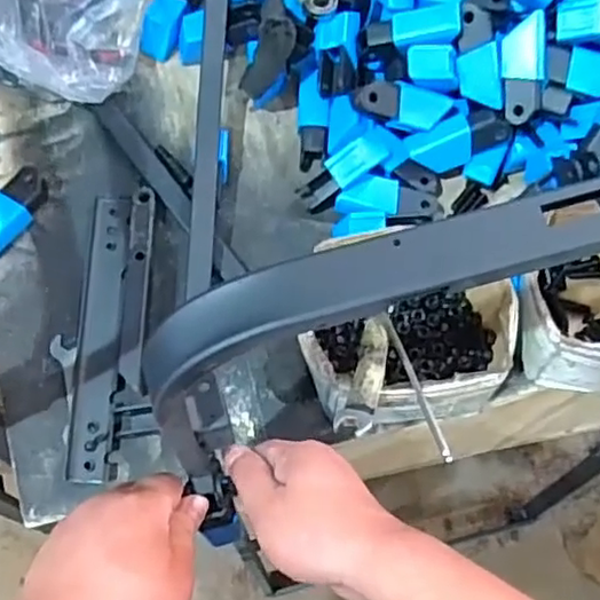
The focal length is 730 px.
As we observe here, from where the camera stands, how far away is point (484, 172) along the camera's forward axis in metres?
0.676

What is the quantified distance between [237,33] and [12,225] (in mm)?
273

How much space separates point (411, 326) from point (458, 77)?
0.218 meters

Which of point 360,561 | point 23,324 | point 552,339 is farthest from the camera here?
point 23,324

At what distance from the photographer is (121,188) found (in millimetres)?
679

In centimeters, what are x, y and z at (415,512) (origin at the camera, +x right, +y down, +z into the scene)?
(21.7, 40.3, 135.5)

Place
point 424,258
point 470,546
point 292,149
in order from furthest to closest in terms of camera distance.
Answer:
1. point 470,546
2. point 292,149
3. point 424,258

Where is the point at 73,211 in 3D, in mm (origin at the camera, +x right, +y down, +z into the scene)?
(-202, -77, 662)

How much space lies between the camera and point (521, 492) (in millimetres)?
1356

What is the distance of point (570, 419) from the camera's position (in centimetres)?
126.4

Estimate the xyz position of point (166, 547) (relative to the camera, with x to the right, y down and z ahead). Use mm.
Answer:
(-74, 138, 394)

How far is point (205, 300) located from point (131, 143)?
40.9cm

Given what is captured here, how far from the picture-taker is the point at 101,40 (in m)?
0.683

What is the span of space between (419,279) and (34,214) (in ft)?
1.493

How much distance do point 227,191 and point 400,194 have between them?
6.14 inches

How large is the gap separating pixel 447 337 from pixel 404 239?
1.053ft

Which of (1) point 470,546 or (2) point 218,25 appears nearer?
(2) point 218,25

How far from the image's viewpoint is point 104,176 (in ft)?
2.228

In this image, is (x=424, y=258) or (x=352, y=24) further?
(x=352, y=24)

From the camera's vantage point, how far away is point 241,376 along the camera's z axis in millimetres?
620

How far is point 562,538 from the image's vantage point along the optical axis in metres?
1.317

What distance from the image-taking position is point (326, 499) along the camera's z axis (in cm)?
40.8

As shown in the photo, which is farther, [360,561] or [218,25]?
[218,25]
